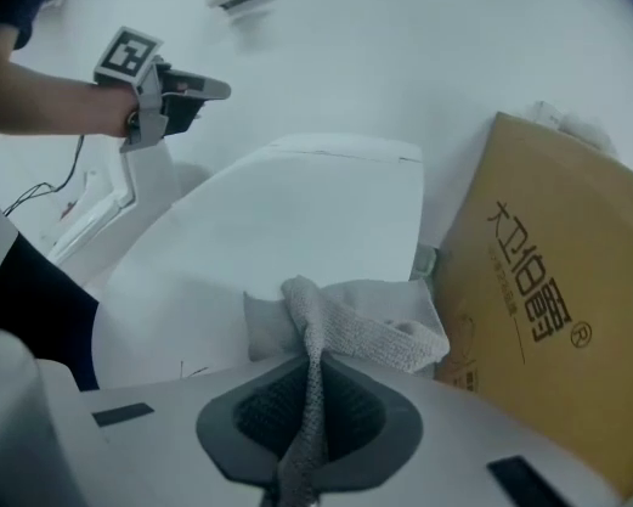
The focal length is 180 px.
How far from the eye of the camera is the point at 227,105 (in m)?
0.624

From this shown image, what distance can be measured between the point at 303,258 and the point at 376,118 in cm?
60.1

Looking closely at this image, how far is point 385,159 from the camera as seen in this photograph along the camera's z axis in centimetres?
35.0

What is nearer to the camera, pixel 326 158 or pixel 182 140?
pixel 326 158

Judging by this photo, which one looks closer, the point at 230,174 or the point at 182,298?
the point at 182,298

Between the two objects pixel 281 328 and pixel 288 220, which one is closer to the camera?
pixel 281 328

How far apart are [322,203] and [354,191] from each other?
56mm

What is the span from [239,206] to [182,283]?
5.42 inches

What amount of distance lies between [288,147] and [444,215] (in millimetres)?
624

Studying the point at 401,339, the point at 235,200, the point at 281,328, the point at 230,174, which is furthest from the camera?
the point at 230,174

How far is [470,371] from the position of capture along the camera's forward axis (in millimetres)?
297

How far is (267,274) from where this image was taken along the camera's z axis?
0.554ft

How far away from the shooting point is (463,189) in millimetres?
551

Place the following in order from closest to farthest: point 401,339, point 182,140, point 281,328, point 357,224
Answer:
1. point 401,339
2. point 281,328
3. point 357,224
4. point 182,140

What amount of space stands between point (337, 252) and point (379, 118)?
1.915ft

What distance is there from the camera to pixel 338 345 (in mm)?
110

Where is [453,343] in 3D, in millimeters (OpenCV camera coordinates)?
(386, 248, 413)

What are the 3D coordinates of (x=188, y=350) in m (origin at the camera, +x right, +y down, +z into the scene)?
(-0.104, 0.079, 0.121)

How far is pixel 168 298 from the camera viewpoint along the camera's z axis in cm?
15.4

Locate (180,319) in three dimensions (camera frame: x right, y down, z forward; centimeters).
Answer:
(-12.4, 5.9, 13.9)

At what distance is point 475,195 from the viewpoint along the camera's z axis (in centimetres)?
48.6

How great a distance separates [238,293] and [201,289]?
43mm

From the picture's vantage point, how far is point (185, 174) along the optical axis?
3.187 ft
